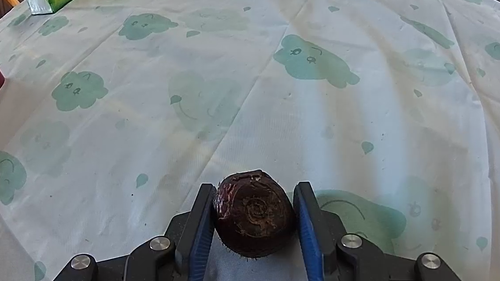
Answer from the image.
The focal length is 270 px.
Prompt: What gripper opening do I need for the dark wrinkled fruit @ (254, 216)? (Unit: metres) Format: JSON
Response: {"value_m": 0.031}

